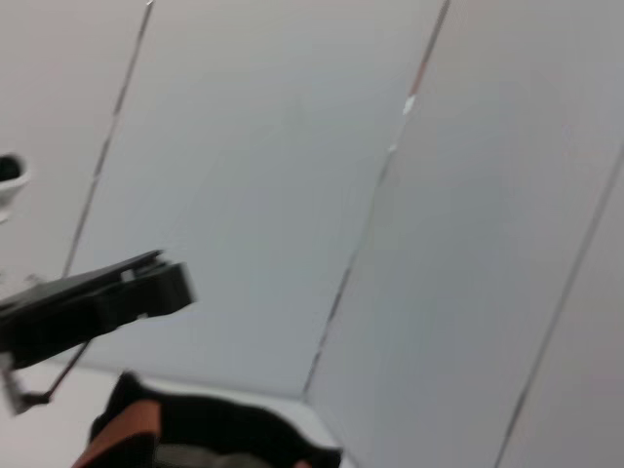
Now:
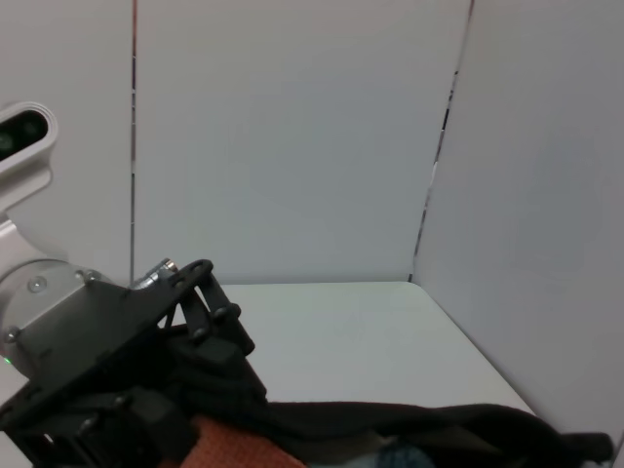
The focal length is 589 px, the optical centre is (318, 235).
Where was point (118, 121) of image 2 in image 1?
[74, 203]
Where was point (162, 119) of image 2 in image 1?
[113, 209]
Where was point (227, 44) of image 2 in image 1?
[185, 160]
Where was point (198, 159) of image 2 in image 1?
[136, 250]
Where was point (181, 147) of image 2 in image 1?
[124, 237]
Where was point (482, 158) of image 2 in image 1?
[378, 290]
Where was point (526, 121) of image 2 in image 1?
[414, 262]
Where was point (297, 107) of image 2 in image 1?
[232, 223]
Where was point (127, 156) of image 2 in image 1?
[72, 235]
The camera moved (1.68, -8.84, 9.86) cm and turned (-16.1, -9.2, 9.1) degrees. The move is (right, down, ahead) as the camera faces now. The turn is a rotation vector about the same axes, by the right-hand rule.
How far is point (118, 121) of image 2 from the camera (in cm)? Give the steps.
Match in image 1: (74, 203)
Lens distortion: small
Without the rotation = (74, 203) rotated by (16.1, 9.2, -9.1) degrees = (155, 69)
Disparity in y = 69 - 121 = -52 px
Pixels from centre = 69 - 235 = -166 px
Depth = (focal length * move down - pixels from centre * move ahead) / disparity = (589 * (-8.84) - (-166) * 9.86) / (-52) = (-5206.76 - (-1636.76)) / (-52) = -3570 / (-52) = 68.7 cm
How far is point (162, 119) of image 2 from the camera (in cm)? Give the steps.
Match in image 1: (113, 209)
Lens distortion: small
Without the rotation = (113, 209) rotated by (16.1, 9.2, -9.1) degrees = (193, 68)
Disparity in y = 68 - 119 = -51 px
Pixels from centre = 68 - 235 = -167 px
Depth = (focal length * move down - pixels from centre * move ahead) / disparity = (589 * (-8.84) - (-167) * 9.86) / (-51) = (-5206.76 - (-1646.62)) / (-51) = -3560.14 / (-51) = 69.8 cm
